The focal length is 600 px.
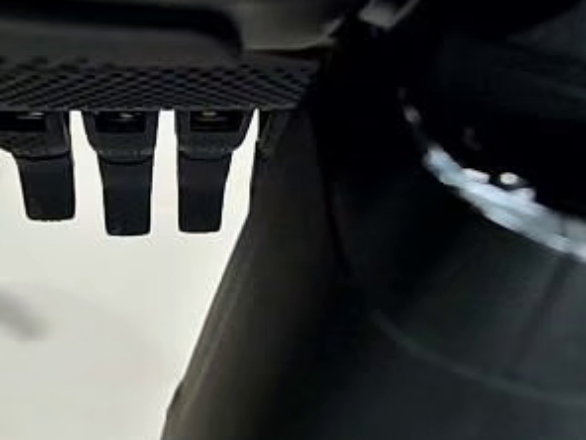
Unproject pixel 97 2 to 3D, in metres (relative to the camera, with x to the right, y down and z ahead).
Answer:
(-0.020, -0.023, 0.059)

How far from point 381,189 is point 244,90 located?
0.114 ft

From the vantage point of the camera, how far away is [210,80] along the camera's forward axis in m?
0.08

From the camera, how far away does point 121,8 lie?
0.06 metres

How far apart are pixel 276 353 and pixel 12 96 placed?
0.05m

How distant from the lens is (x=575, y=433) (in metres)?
0.07

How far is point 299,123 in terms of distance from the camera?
0.07 metres

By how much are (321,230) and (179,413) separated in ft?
0.14

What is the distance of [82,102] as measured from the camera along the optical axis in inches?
3.48

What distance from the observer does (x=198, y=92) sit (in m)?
0.09

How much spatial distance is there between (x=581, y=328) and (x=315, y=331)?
2.4 cm

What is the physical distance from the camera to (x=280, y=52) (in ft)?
0.24

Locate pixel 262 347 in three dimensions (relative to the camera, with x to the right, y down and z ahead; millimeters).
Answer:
(-4, 15, 72)

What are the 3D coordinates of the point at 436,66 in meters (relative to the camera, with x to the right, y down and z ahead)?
(0.014, -0.015, 0.060)

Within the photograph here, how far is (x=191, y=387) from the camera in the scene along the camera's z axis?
86 mm

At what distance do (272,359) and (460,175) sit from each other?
0.096 ft

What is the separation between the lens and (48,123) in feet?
0.37
